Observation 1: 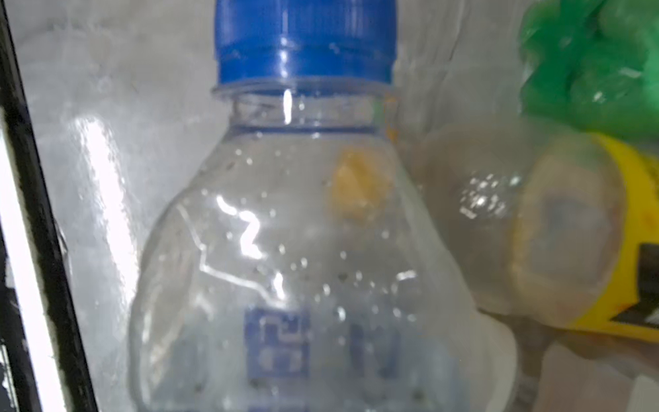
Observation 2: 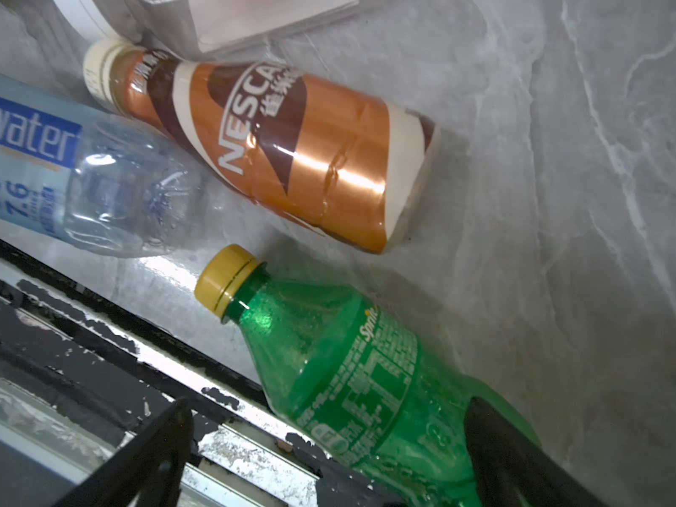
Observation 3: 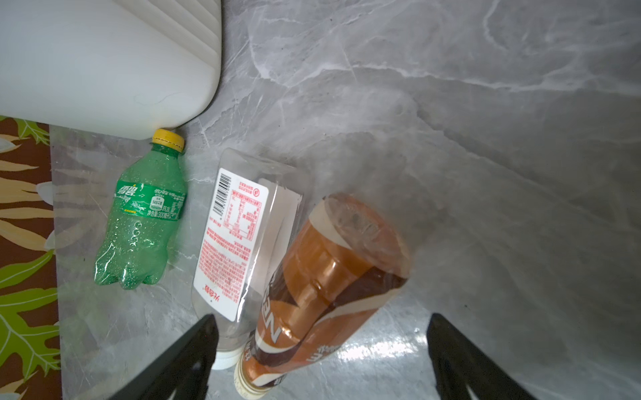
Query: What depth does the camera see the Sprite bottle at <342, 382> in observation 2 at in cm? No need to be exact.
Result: 10 cm
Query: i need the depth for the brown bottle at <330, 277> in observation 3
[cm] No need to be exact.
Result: 10 cm
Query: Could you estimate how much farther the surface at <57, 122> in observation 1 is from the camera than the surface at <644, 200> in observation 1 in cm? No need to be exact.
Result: 4 cm
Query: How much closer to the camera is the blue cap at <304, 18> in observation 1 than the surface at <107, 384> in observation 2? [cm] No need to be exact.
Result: 9 cm
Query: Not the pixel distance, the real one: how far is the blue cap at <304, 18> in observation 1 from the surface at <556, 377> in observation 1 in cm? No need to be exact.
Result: 14 cm
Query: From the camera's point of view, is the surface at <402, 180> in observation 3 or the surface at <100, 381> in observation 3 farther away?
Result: the surface at <100, 381> in observation 3
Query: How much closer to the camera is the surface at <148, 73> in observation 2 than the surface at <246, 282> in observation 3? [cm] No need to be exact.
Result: 3 cm
